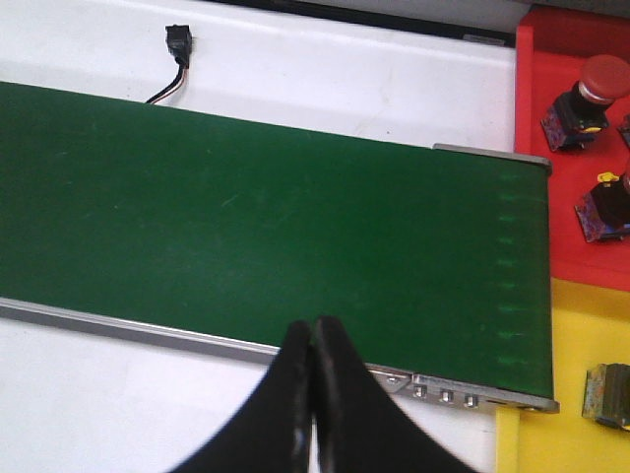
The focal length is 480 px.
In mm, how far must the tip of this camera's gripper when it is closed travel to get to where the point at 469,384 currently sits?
176

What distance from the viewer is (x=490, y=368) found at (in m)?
0.268

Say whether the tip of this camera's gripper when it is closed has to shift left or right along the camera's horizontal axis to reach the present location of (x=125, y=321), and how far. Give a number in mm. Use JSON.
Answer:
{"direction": "left", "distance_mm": 109}

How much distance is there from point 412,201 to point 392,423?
24.8 cm

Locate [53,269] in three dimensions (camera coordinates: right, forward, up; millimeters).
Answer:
(-152, 288, -26)

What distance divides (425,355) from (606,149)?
263 mm

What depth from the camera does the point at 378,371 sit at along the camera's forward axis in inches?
10.53

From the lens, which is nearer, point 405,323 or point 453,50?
point 405,323

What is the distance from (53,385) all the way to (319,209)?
0.214 metres

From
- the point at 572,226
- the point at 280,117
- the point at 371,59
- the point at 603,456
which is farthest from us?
the point at 371,59

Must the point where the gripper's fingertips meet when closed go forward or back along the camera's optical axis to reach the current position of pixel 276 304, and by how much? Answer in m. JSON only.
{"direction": "forward", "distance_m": 0.165}

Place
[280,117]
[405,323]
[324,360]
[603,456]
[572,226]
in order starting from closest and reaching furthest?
[324,360]
[405,323]
[603,456]
[572,226]
[280,117]

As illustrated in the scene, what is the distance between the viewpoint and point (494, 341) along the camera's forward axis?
0.274 meters

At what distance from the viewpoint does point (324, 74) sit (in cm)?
44.1

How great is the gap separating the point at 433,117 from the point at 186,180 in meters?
0.225

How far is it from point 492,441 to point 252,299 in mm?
182

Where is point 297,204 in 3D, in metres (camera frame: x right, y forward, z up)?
(-0.009, 0.308, 0.013)

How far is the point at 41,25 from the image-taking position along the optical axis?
465mm

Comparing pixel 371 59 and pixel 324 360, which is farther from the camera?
pixel 371 59

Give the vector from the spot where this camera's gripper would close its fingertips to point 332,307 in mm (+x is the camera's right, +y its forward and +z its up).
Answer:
(9, 164, -16)

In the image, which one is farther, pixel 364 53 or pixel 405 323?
pixel 364 53

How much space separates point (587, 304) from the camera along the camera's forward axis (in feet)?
1.118

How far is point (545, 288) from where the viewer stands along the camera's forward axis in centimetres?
28.9

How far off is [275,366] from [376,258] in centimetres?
20.9

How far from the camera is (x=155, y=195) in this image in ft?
1.015

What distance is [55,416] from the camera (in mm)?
320

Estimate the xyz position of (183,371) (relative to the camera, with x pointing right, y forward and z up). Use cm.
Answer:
(-8.8, 33.3, -9.9)
